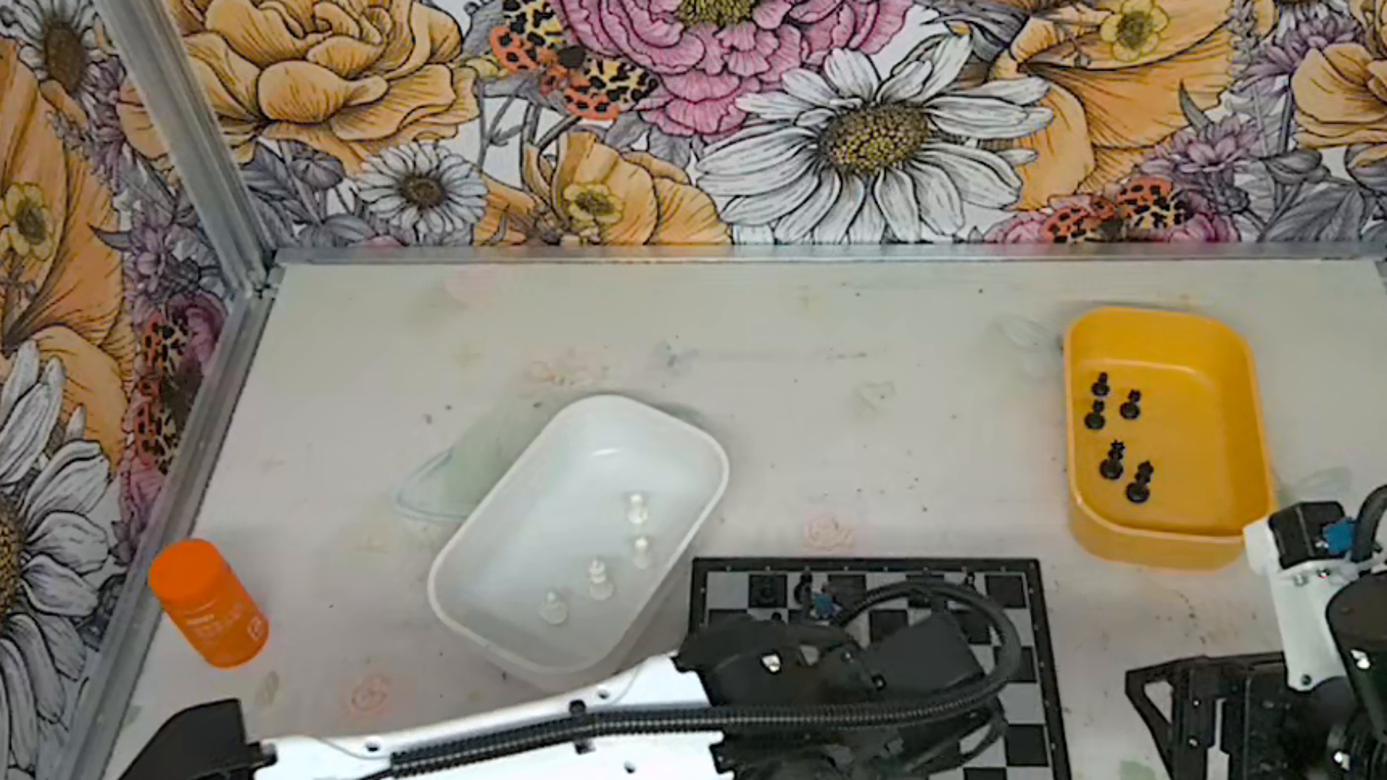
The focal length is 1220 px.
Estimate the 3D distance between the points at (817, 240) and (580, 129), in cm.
27.3
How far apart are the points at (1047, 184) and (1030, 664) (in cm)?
51.2
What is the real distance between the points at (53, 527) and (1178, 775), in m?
0.839
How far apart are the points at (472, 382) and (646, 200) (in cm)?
25.4
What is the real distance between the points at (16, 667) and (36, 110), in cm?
41.8
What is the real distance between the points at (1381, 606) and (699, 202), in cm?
83.6
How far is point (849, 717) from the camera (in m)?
0.583
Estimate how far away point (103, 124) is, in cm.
102.8
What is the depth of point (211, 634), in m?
0.915
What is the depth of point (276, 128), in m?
1.175
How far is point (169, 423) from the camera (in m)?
1.132
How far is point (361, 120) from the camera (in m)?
1.171
